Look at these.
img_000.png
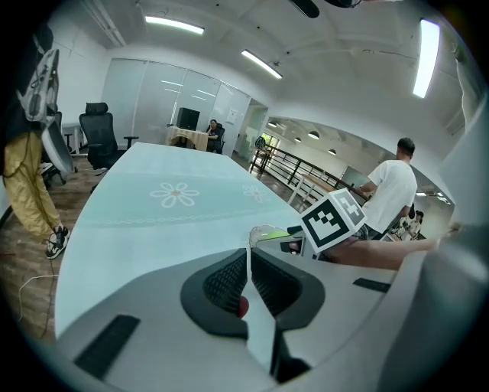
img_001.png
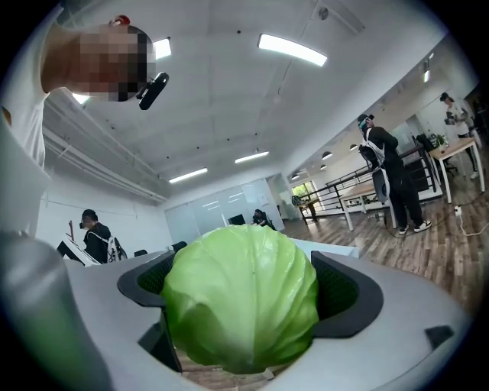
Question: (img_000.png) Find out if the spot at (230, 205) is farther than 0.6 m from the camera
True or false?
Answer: false

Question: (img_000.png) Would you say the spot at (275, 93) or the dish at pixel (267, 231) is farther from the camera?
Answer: spot at (275, 93)

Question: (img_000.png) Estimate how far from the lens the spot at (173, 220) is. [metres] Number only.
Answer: 0.27

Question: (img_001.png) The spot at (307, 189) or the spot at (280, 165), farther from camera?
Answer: spot at (307, 189)

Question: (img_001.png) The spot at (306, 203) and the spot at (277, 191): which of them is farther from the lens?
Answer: spot at (277, 191)

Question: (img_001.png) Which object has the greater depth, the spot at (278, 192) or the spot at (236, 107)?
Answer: spot at (278, 192)

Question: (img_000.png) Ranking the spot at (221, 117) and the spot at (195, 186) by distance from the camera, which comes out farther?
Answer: spot at (221, 117)

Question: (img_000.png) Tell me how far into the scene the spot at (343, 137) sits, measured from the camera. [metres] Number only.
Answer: 2.77

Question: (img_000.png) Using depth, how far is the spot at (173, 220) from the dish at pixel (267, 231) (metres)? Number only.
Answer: 0.27

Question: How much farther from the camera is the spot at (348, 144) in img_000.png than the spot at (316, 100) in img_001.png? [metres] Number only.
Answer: 0.64

